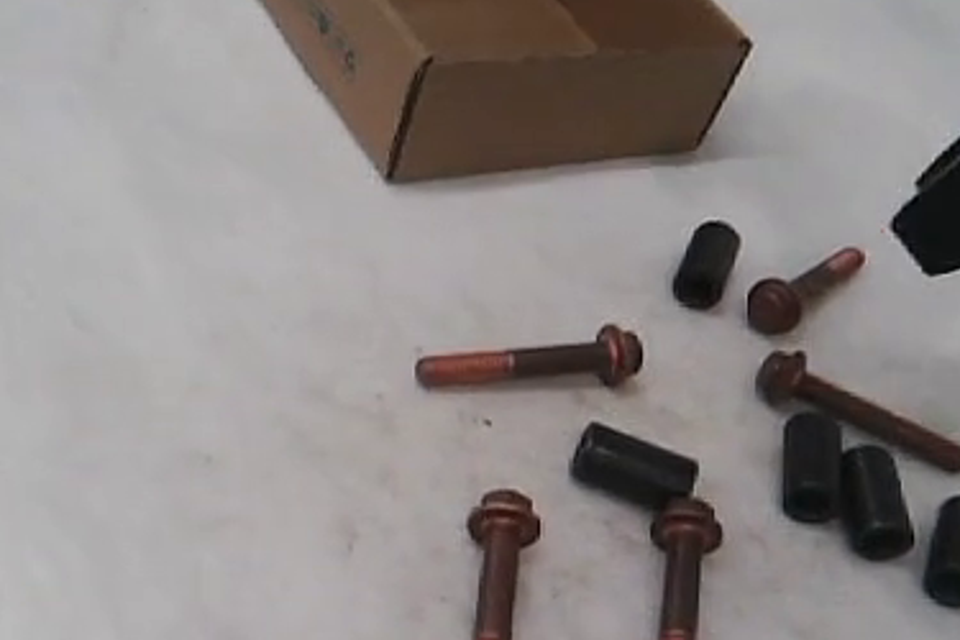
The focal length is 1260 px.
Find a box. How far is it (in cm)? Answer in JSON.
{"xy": [482, 6], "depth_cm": 52.6}
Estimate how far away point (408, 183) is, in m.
0.43
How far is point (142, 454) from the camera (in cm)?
32.6
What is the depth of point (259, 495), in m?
0.33
